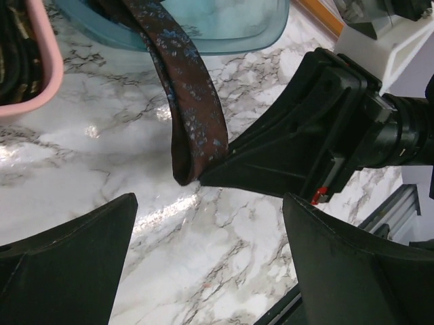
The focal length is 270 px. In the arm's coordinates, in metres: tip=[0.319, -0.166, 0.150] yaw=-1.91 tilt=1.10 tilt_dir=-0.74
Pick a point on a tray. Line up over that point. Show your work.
Tray: at (51, 74)
Spot straight below the gripper: (127, 194)
Gap right in the picture ≈ -0.075 m
Gap up in the picture ≈ 0.070 m
Picture right, in the arm's axes = (cos(yaw), sin(yaw)) = (cos(-1.91), sin(-1.91)) = (-0.333, -0.943)
Picture up, in the arm's axes = (-sin(yaw), cos(yaw)) = (0.943, -0.333)
Move = gap right × picture right + gap up × picture up = -0.075 × (-0.333, -0.943) + 0.070 × (0.943, -0.333) = (0.091, 0.047) m
Target = tip + move = (0.319, -0.166) + (0.091, 0.047) = (0.410, -0.119) m
Length of the move = √(0.091² + 0.047²) = 0.102 m
Already lined up (within 0.02 m)? 0.102 ≥ 0.02, so no
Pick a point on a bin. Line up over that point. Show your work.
Bin: at (231, 27)
Spot straight below the gripper: (127, 194)
Gap right in the picture ≈ 0.123 m
Gap up in the picture ≈ 0.213 m
Picture right, in the arm's axes = (cos(yaw), sin(yaw)) = (cos(-1.91), sin(-1.91)) = (-0.333, -0.943)
Picture up, in the arm's axes = (-sin(yaw), cos(yaw)) = (0.943, -0.333)
Move = gap right × picture right + gap up × picture up = 0.123 × (-0.333, -0.943) + 0.213 × (0.943, -0.333) = (0.160, -0.187) m
Target = tip + move = (0.319, -0.166) + (0.160, -0.187) = (0.479, -0.353) m
Length of the move = √(0.160² + (-0.187)²) = 0.246 m
Already lined up (within 0.02 m)? 0.246 ≥ 0.02, so no
